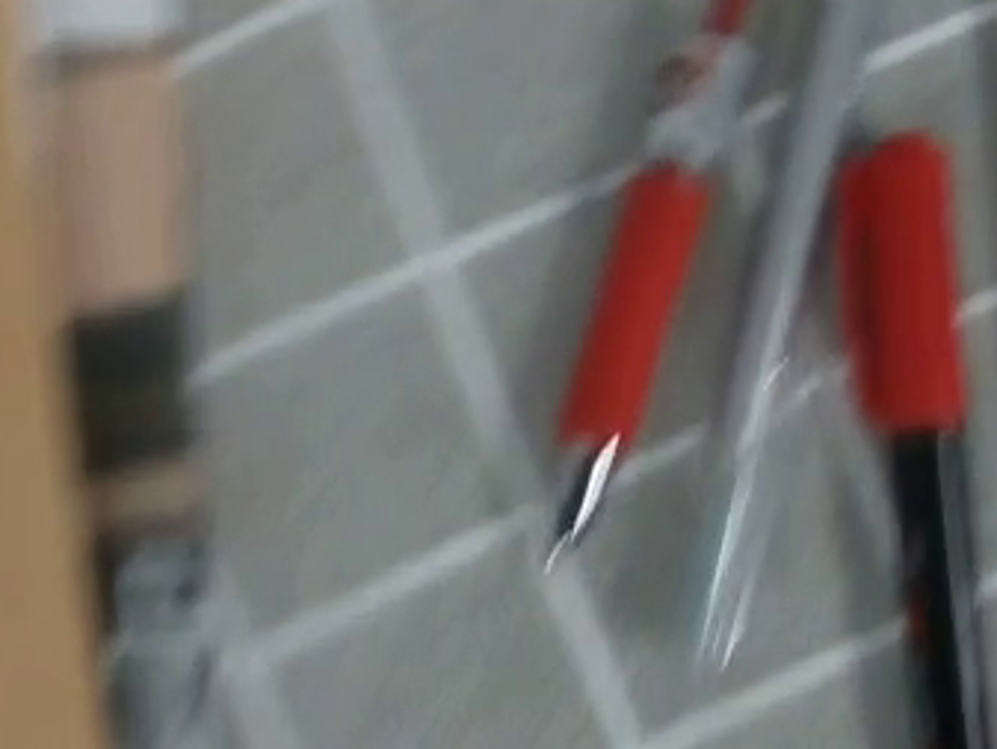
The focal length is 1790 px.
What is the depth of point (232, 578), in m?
0.258
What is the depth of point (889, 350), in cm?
26.1
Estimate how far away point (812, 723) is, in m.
0.270
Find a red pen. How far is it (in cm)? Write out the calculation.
Pixel: (714, 54)
Opposite edges: (624, 192), (704, 214)
Apparent size = √((704 - 624)² + (214 - 192)²) = 83 px
Physical size ≈ 1.2 cm
Distance = focal length × physical size / apparent size = 1790 × 1.2 / 83 = 25.9 cm
